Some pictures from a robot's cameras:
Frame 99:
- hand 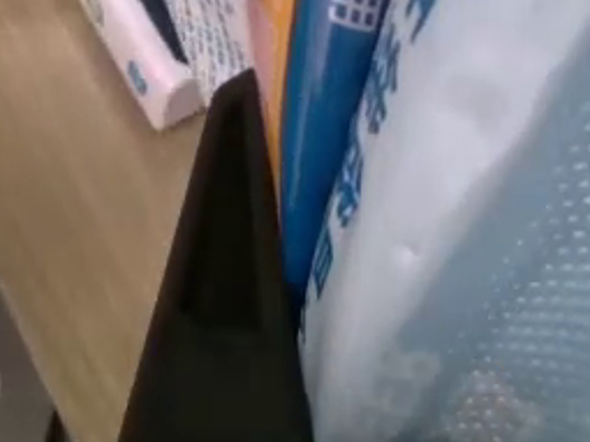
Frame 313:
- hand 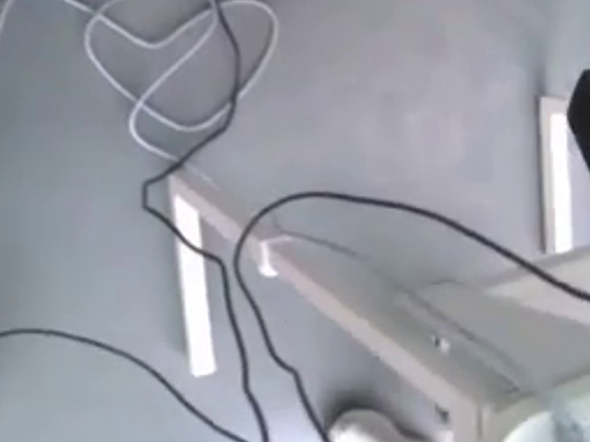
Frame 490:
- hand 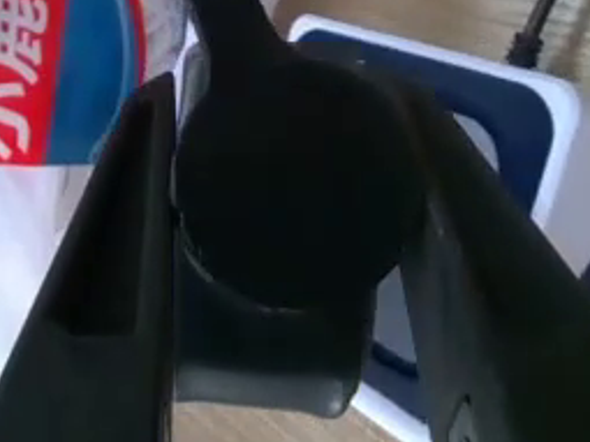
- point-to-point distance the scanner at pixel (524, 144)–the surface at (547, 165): 0.3 inches
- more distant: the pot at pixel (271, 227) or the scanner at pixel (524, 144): the scanner
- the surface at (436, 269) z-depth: 3.8 inches
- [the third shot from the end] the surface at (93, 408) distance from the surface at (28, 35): 7.6 inches
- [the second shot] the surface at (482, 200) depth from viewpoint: 59.7 inches
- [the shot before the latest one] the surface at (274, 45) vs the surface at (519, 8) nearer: the surface at (274, 45)
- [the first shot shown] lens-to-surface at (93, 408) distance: 14.0 inches
